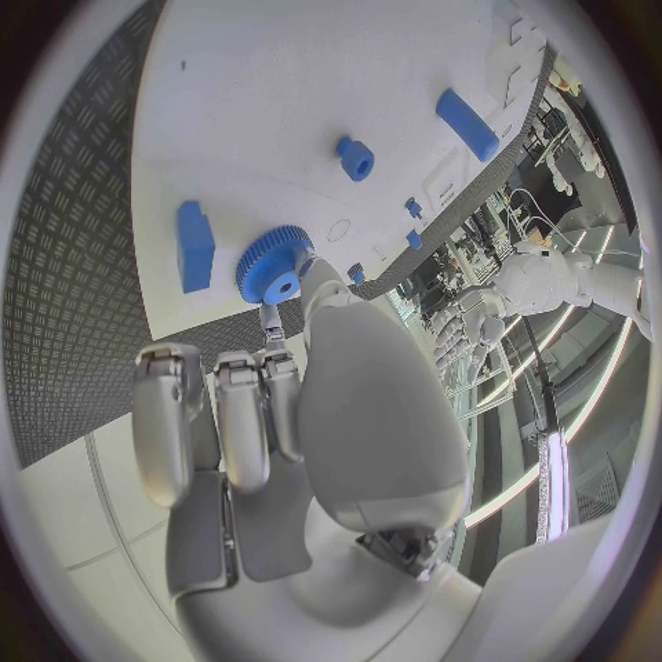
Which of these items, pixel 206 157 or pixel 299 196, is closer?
pixel 206 157

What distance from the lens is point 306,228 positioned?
4.87 inches

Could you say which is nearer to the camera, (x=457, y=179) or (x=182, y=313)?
(x=182, y=313)

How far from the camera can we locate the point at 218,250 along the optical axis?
0.09 m

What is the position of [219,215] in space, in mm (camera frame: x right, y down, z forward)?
(-48, -43, 72)

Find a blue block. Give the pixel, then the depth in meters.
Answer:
(195, 247), 0.052 meters

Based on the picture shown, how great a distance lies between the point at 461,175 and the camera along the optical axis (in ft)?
0.59

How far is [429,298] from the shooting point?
5.597ft

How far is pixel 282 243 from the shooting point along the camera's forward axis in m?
0.11

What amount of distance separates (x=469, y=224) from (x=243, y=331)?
969 millimetres

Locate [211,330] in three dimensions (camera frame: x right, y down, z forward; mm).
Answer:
(-103, -1, 152)

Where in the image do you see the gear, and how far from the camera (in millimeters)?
(275, 266), 114 millimeters

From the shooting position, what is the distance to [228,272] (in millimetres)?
107

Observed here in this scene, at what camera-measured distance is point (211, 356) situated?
18.7cm

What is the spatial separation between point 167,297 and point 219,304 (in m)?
0.04

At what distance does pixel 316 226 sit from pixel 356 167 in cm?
6.9

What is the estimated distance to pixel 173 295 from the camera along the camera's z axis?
0.09m

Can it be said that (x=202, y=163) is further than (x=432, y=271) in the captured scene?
No

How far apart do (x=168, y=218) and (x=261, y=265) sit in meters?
0.06
